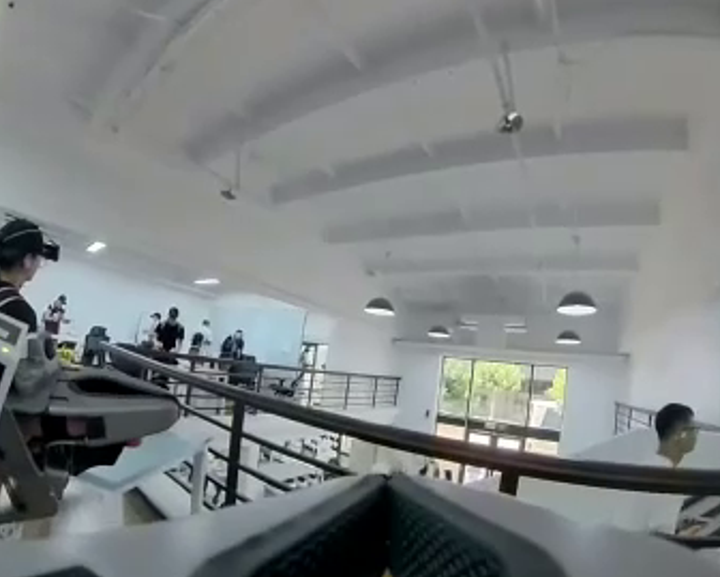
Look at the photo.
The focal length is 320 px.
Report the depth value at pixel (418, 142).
3.50 m
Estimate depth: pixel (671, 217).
2.89 m
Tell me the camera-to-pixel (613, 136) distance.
2.57 m
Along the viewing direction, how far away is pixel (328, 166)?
4.29 m
